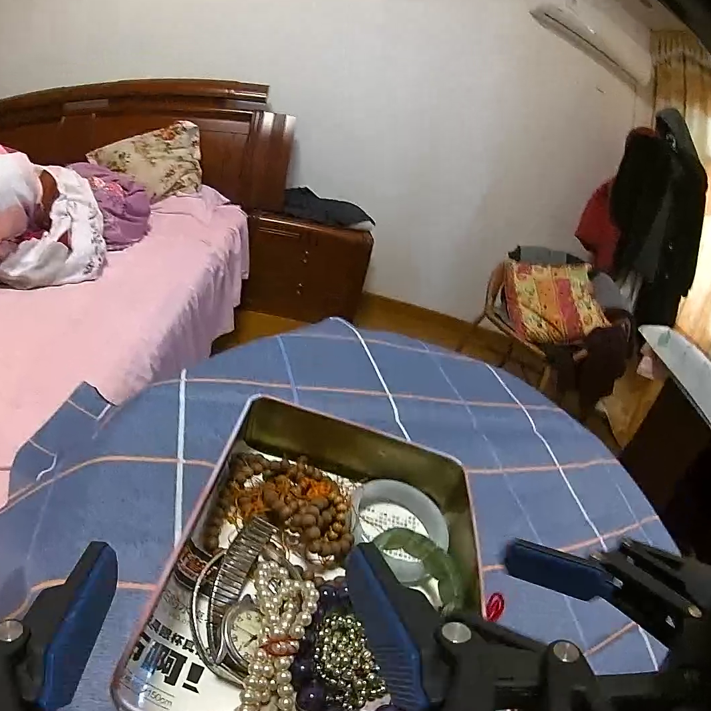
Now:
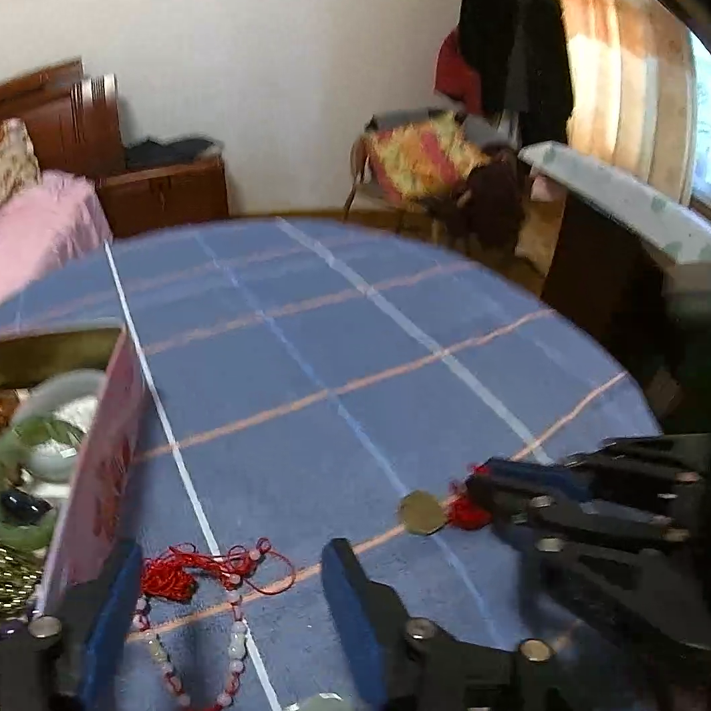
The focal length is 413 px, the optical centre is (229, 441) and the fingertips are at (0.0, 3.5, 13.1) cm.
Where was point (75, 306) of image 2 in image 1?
[345, 390]
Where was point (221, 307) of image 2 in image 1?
[472, 449]
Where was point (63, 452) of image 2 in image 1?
[404, 560]
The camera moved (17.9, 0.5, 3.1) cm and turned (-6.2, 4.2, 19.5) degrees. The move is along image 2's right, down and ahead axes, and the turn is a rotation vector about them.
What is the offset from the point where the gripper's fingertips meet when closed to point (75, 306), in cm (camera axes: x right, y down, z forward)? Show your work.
Same point in image 1: (345, 390)
Lens distortion: too large to triangulate
Depth ≈ 31.2 cm
Right of the camera ≈ -12.7 cm
Down from the camera ≈ -11.2 cm
From the fingertips = (right, down, depth) - fingertips = (-12.7, -11.2, 31.2) - (0.0, 3.5, 13.1) = (-12.7, -14.7, 18.1) cm
Between the fingers? no
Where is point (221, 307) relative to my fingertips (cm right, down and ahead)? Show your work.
Same point in image 1: (472, 449)
Lens distortion: too large to triangulate
Depth ≈ 29.5 cm
Right of the camera ≈ -0.6 cm
Down from the camera ≈ -10.0 cm
From the fingertips = (right, down, depth) - fingertips = (-0.6, -10.0, 29.5) - (0.0, 3.5, 13.1) = (-0.6, -13.5, 16.4) cm
Between the fingers? no
